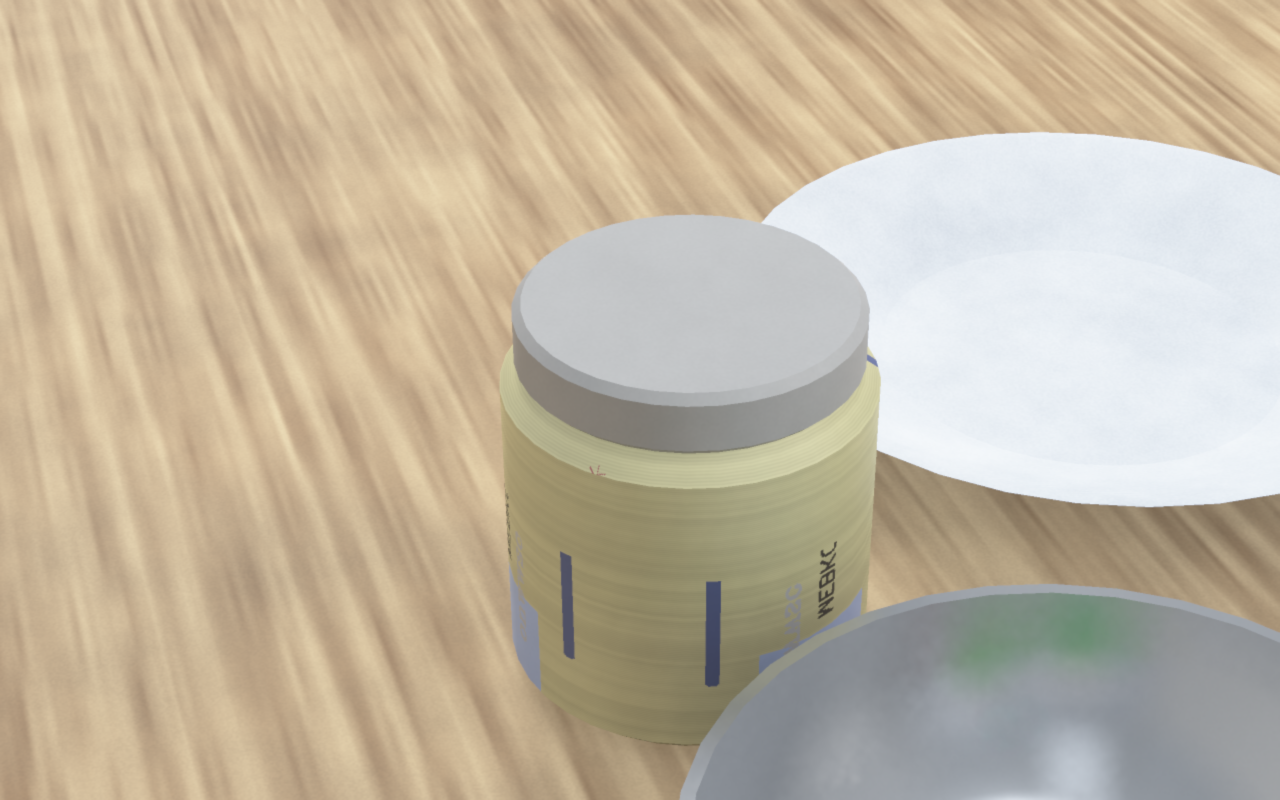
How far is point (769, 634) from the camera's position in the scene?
1.560ft

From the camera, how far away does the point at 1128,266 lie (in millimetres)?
663

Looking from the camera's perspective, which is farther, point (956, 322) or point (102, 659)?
point (956, 322)

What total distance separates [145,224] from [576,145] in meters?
0.145

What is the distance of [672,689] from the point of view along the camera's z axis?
480mm

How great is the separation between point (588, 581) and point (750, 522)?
1.55 inches

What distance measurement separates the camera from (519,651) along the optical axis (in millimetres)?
510

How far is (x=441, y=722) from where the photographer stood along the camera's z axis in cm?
50.4

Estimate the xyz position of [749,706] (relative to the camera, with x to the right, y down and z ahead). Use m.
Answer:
(0.022, 0.062, 0.442)

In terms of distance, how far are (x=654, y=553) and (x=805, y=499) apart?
3.4cm

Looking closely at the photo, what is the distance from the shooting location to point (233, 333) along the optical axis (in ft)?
2.110

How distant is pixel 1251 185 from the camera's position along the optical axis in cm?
67.1

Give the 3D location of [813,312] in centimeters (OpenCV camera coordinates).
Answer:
(3.7, -1.9, 46.7)

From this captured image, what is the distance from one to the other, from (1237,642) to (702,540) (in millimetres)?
114

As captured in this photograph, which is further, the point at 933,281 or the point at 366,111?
the point at 366,111

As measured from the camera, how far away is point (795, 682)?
1.484 feet

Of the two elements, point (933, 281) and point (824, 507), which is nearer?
point (824, 507)
